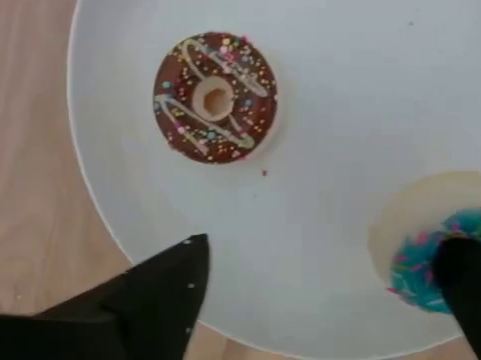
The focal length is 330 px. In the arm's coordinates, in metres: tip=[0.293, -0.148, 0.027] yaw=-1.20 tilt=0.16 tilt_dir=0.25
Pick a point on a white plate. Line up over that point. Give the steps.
White plate: pixel (367, 90)
Spot straight below the gripper: (311, 215)
Offset right in the image ≈ 0.022 m
Offset up in the image ≈ 0.051 m
Image right, in the arm's axes = (cos(yaw), sin(yaw)) = (cos(-1.20), sin(-1.20)) = (0.362, -0.932)
Image up, in the arm's axes = (-sin(yaw), cos(yaw)) = (0.932, 0.362)
Move = offset right × image right + offset up × image up = 0.022 × (0.362, -0.932) + 0.051 × (0.932, 0.362) = (0.055, -0.002) m
Target = tip + move = (0.293, -0.148) + (0.055, -0.002) = (0.348, -0.150) m
Length of the move = √(0.055² + (-0.002)²) = 0.055 m
Lined up before the move (within 0.02 m)? 0.055 ≥ 0.02, so no
